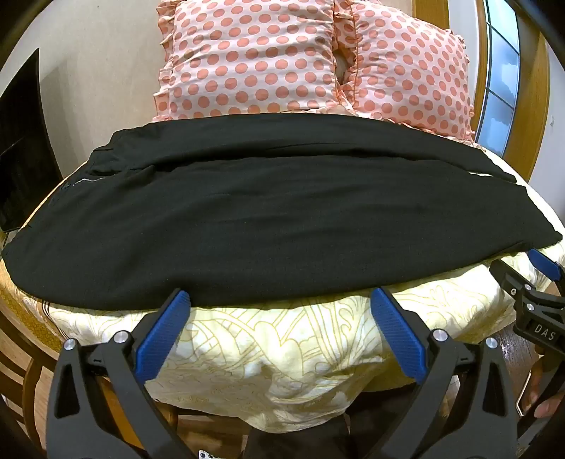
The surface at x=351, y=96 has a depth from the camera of 476 millimetres.
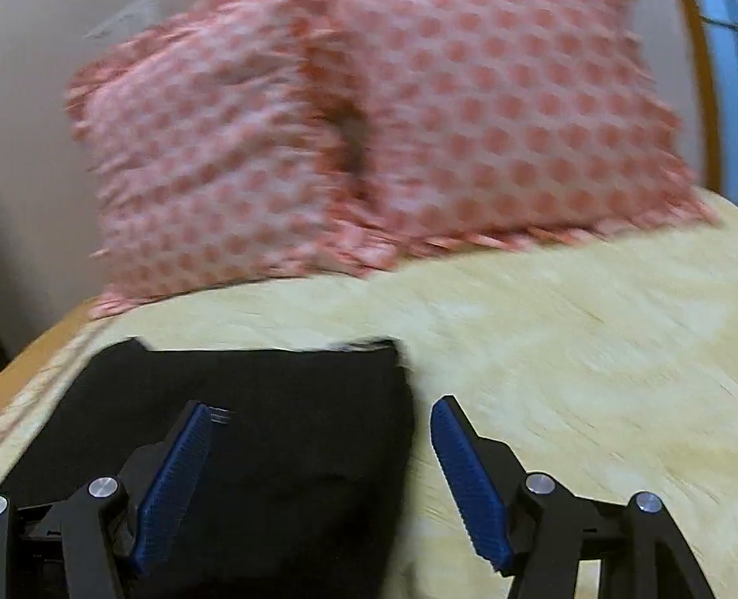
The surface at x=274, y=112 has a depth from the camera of 478 millimetres.
